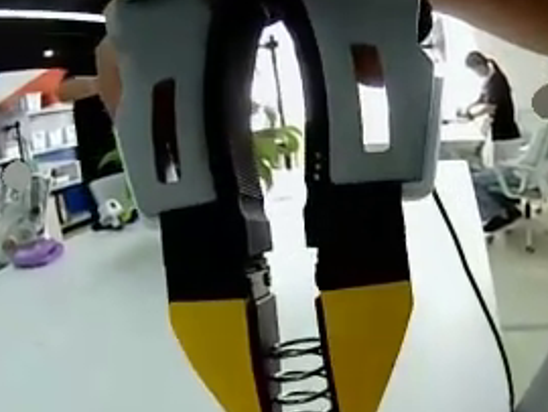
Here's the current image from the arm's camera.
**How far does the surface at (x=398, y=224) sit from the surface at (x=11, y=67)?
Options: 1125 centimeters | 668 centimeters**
668 centimeters

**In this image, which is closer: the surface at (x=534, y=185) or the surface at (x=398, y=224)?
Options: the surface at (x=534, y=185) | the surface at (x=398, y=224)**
the surface at (x=398, y=224)

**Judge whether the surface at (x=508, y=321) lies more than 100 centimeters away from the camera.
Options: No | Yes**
Yes

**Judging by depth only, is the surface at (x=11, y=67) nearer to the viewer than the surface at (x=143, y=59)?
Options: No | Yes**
No

